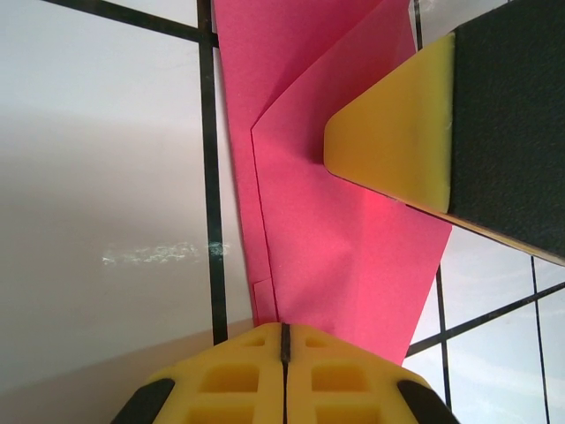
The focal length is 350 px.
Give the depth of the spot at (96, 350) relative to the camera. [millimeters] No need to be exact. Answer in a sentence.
The range from the camera to the spot at (96, 350) is 72 mm.
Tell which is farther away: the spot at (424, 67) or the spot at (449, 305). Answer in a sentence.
Of the pair the spot at (424, 67) and the spot at (449, 305), the one farther out is the spot at (449, 305).
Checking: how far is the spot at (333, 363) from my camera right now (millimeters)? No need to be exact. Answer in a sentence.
The depth of the spot at (333, 363) is 71 mm.
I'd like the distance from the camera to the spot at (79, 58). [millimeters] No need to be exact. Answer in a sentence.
From the lens, the spot at (79, 58) is about 74 mm away.
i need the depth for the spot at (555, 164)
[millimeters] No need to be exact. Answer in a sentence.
The spot at (555, 164) lies at roughly 60 mm from the camera.
